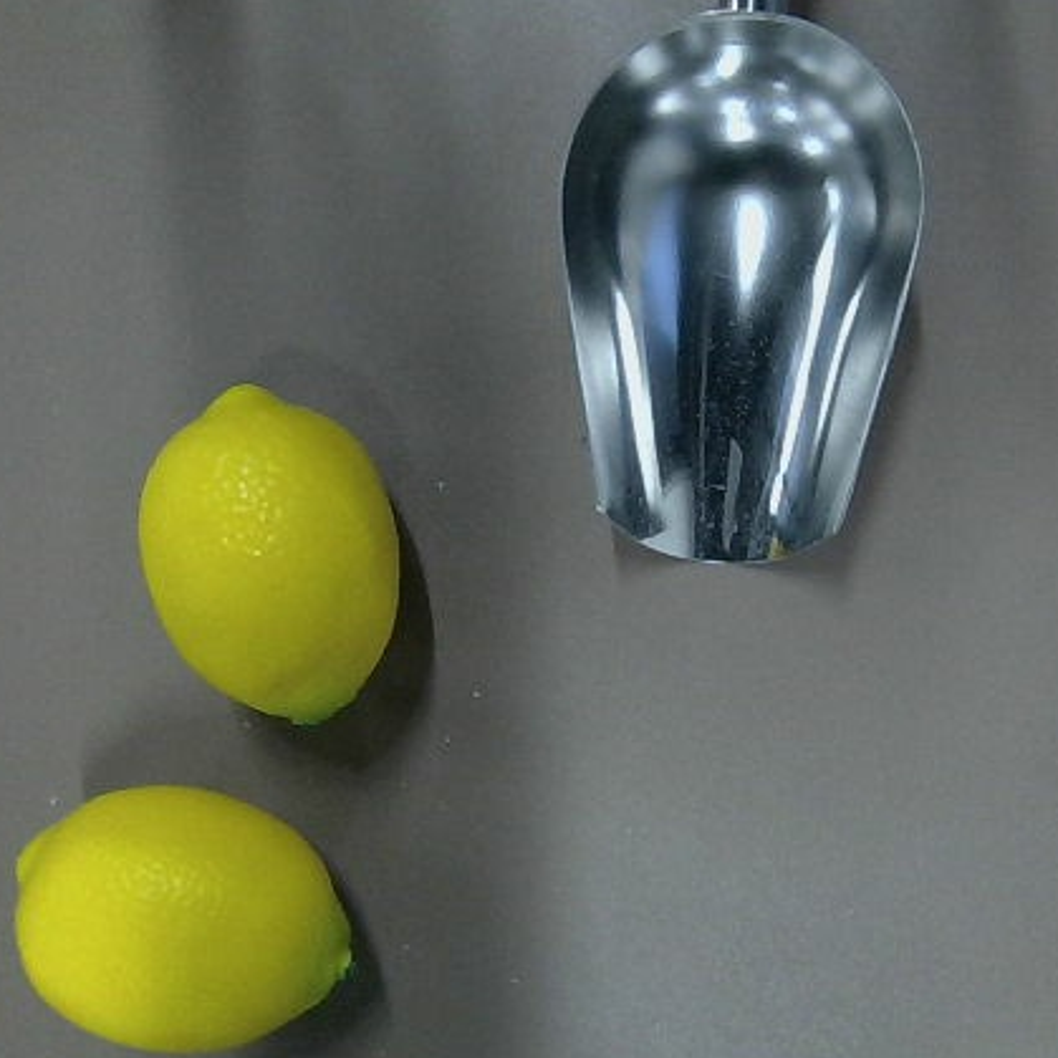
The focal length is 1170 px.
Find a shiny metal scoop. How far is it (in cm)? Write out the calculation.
Pixel: (746, 170)
Edge pixels: (566, 246), (915, 246)
Size in pixels = 915 - 566 = 349 px
Real size ≈ 9.6 cm
Distance = focal length × real size / size in pixels = 1170 × 9.6 / 349 = 32.2 cm
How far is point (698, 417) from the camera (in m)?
0.333
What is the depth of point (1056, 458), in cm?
35.3
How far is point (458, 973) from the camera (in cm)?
36.0
